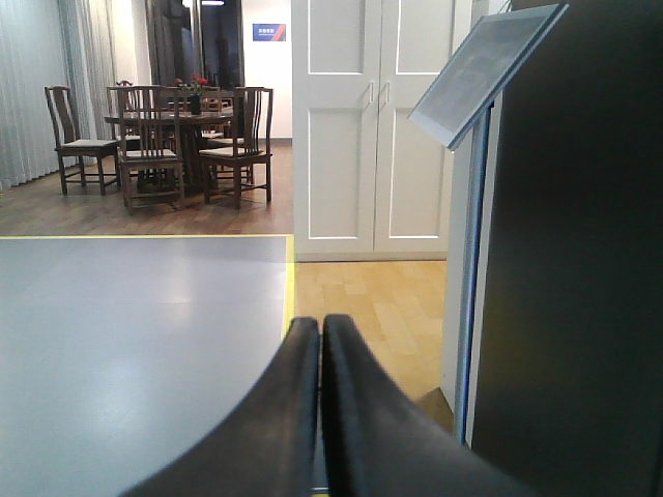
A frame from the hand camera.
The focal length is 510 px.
How far does the spot at (196, 316) sit from the spot at (313, 149) (meters)? 1.03 m
Any idea how far the spot at (437, 55) is from the spot at (82, 279) (meters)? 2.24 m
depth of the spot at (82, 279)
Answer in meters. 2.90 m
